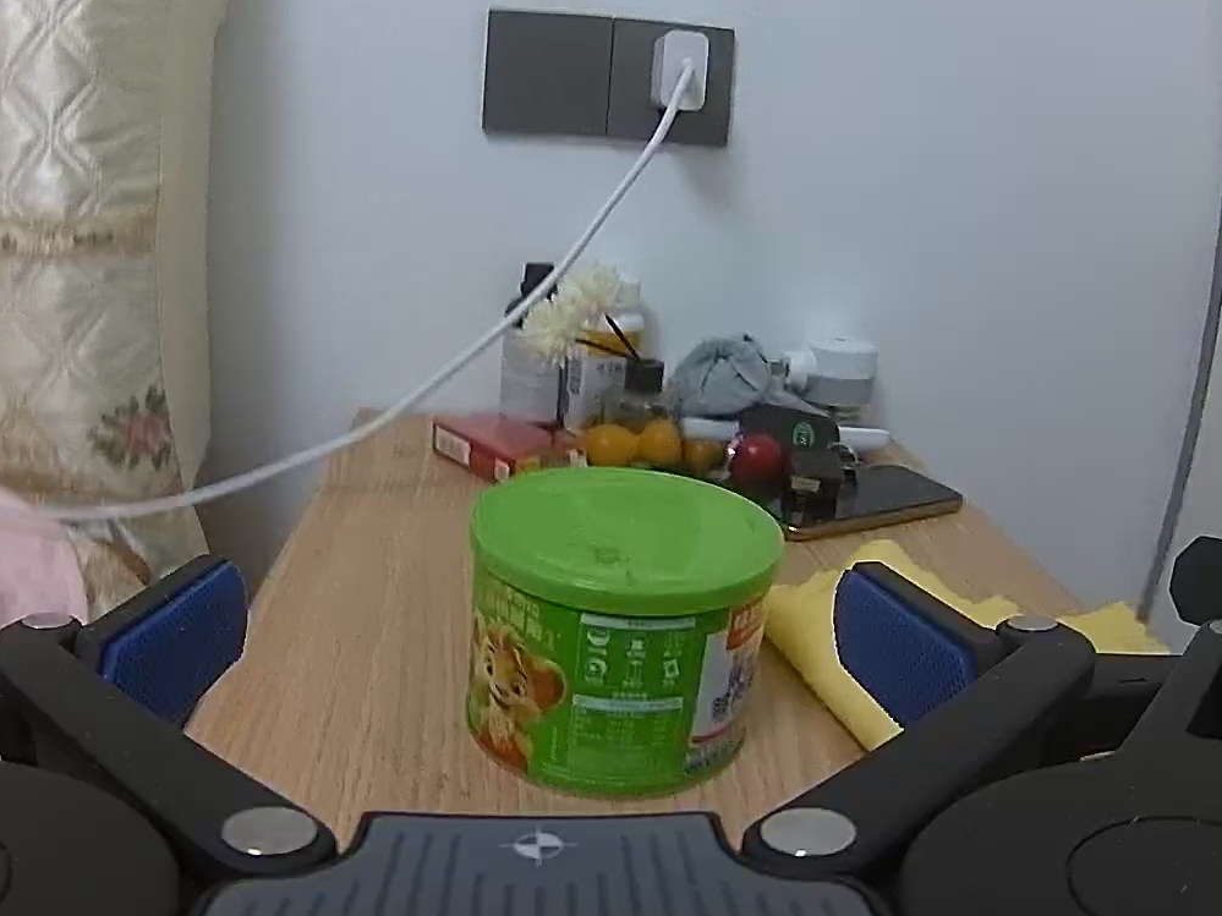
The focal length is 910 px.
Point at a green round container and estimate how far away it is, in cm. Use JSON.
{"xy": [624, 636], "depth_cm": 24.0}
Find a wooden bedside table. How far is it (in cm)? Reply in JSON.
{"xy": [377, 581], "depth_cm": 39.1}
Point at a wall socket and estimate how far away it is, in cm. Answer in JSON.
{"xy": [609, 80], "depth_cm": 59.5}
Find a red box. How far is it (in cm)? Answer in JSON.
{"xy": [493, 440], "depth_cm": 52.5}
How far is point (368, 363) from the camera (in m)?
0.640
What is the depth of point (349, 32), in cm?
58.9
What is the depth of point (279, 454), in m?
0.652
